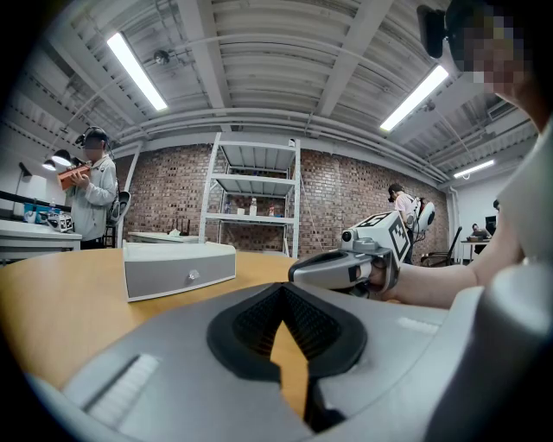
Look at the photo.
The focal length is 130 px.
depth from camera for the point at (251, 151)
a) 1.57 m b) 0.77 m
a
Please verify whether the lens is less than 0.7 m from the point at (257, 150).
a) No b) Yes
a
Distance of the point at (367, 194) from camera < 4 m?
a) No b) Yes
b
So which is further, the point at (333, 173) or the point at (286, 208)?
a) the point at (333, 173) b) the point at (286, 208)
a
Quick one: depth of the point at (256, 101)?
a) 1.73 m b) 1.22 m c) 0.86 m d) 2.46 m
a
